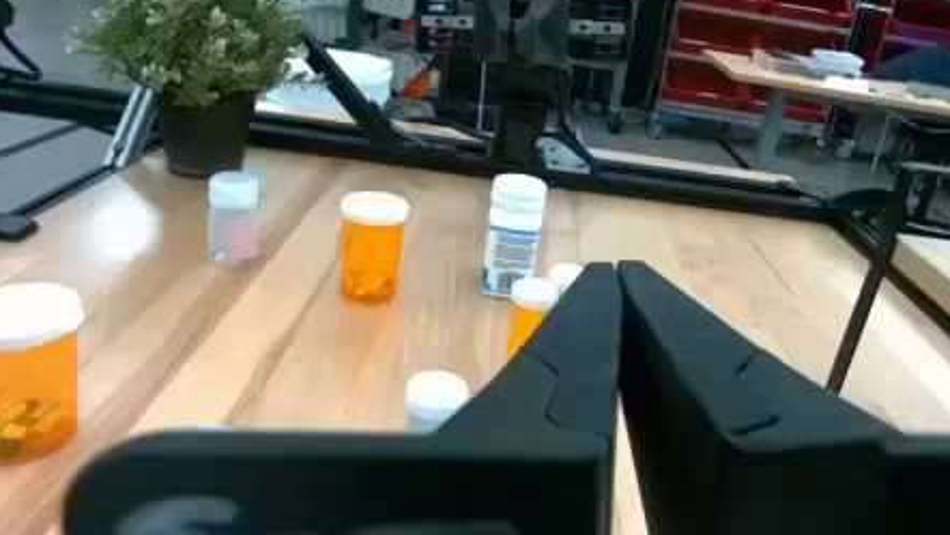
Suppose an object were set at the exact midpoint of the white cap @ <13, 316> and the small orange bottle @ <534, 291>. Would it show up left of the white cap @ <13, 316> in the image? Answer in JSON.

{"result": "no"}

A robot computes the horizontal offset from the small orange bottle @ <534, 291> to the white cap @ <13, 316> in image pixels, with x increasing rightward. Is that offset positive or negative? Answer in JSON.

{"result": "negative"}

